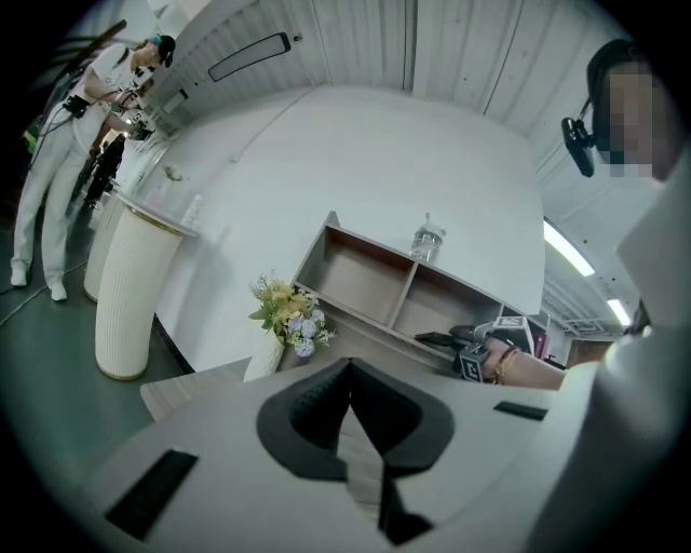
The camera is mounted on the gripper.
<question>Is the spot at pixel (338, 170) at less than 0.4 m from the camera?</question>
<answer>no</answer>
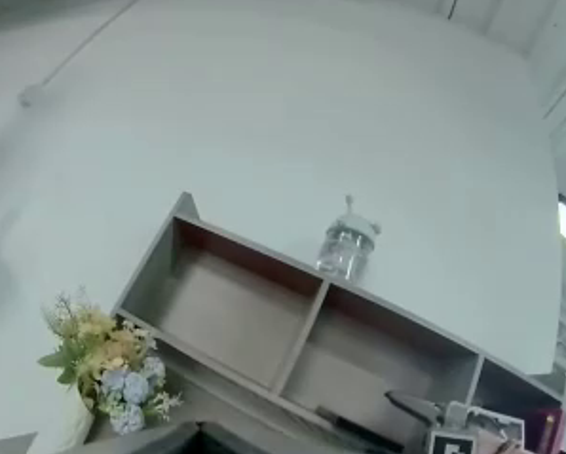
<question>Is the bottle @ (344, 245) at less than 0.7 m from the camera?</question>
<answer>yes</answer>
